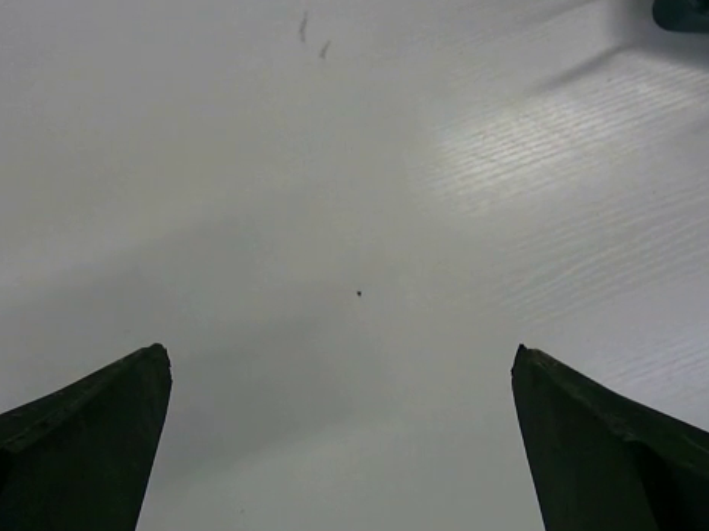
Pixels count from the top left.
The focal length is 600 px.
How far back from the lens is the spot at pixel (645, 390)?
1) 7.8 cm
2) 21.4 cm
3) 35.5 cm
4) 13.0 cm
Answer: 3)
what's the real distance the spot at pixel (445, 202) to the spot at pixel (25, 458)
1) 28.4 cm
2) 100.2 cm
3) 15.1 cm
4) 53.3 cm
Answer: 1)
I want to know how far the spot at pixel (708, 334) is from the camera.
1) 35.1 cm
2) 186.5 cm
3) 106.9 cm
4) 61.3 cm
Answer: 1)
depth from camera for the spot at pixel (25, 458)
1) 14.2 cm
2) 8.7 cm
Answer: 2)
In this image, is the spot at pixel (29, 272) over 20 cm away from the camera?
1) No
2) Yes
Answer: 2)
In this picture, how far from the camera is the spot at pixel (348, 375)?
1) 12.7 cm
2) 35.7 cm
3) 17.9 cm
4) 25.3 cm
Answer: 2)
